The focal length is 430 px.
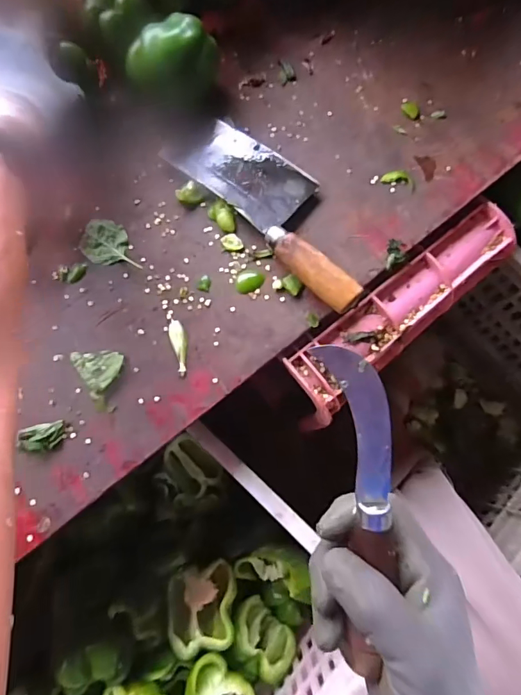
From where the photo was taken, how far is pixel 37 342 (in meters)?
0.392

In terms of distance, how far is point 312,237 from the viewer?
423 millimetres

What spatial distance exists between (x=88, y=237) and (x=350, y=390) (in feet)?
1.045

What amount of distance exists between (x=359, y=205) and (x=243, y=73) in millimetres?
211

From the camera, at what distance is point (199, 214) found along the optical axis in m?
0.425

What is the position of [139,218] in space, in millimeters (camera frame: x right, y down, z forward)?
(-124, -133, 423)

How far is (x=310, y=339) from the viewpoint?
0.411m

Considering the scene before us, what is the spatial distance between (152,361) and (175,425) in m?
0.061

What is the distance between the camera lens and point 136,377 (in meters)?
0.392

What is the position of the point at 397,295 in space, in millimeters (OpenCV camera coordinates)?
(134, -54, 435)

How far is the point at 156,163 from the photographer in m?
0.434

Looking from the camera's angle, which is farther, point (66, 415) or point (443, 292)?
point (443, 292)

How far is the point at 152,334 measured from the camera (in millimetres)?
399

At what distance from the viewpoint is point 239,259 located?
416mm

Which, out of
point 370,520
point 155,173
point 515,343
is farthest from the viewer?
point 515,343

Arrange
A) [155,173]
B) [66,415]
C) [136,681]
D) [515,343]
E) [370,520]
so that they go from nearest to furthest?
1. [370,520]
2. [66,415]
3. [155,173]
4. [136,681]
5. [515,343]

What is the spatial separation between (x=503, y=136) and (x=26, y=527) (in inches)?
23.14

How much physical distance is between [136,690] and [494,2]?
0.853 meters

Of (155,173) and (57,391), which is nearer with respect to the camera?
(57,391)

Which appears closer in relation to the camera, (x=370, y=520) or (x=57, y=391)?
(x=370, y=520)

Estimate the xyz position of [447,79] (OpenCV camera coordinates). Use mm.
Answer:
(204, -295, 465)

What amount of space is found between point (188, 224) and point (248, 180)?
74 millimetres

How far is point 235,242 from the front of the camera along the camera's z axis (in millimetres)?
416
